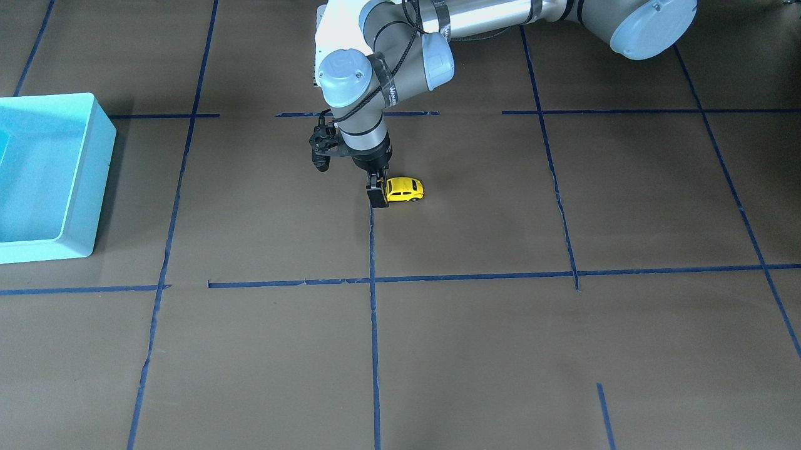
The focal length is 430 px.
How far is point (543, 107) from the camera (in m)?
1.021
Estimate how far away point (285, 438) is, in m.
0.720
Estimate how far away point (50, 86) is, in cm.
98.2
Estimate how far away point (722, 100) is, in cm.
106.5
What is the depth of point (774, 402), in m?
0.774
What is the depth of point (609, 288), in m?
0.848
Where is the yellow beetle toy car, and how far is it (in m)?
(397, 189), 0.873 m
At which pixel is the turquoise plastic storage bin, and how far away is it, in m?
(56, 150), 0.917 m
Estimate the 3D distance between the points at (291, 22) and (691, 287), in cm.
109.7
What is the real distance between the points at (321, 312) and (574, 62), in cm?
86.4
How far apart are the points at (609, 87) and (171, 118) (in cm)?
103.7
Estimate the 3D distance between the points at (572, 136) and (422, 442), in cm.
72.9
